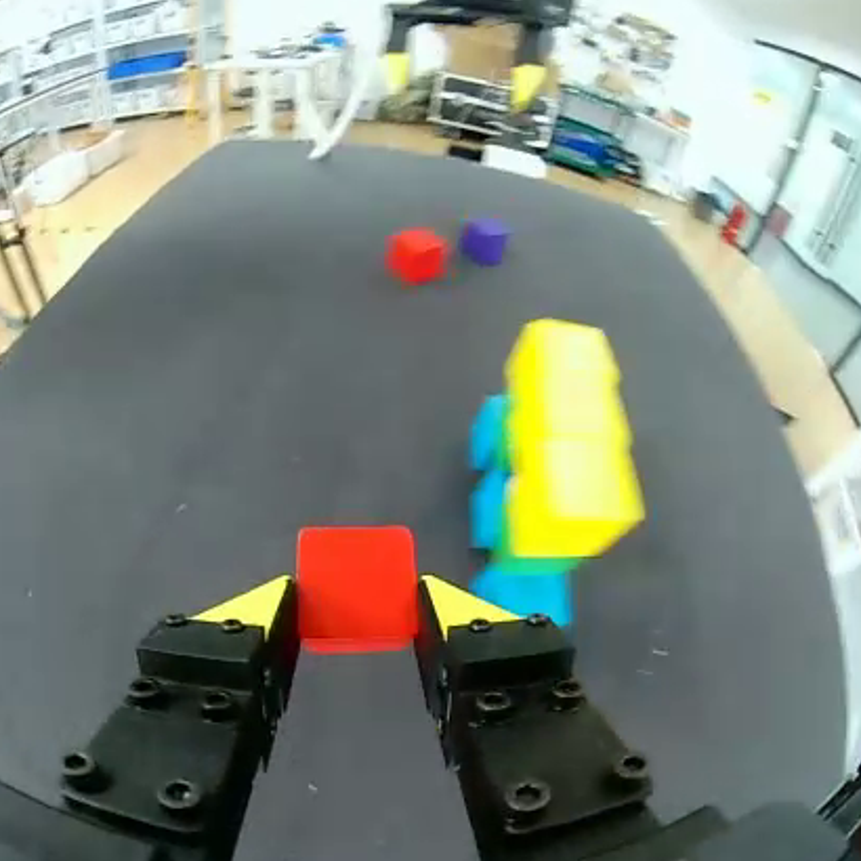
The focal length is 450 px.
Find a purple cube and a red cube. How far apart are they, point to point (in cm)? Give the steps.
Purple cube: pixel (481, 236), depth: about 34.6 cm
Red cube: pixel (416, 253), depth: about 31.1 cm
Gap in the image plane: about 6.8 cm
Depth gap = 34.6 - 31.1 = 3.5 cm
Total distance = sqrt(gap in the image plane^2 + depth gap^2) = sqrt(6.8^2 + 3.5^2) = 7.6 cm
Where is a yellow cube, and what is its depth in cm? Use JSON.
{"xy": [576, 498], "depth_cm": 12.2}
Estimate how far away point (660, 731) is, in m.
0.140
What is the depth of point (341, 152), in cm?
51.0
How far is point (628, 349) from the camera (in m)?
0.305
